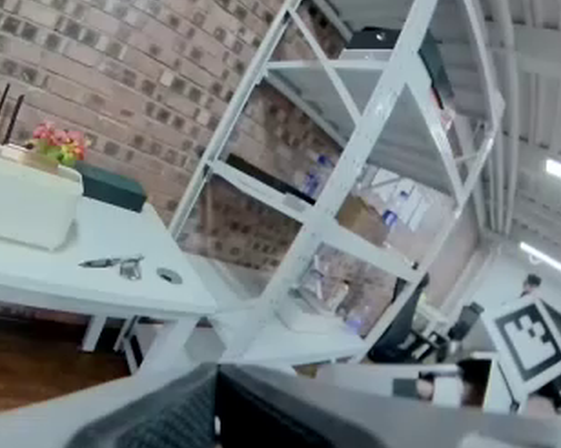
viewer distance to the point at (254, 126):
110 cm
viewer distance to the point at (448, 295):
398 cm
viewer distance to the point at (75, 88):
64 cm
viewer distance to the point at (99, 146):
75 cm
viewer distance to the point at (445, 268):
389 cm
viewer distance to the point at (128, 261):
47 cm
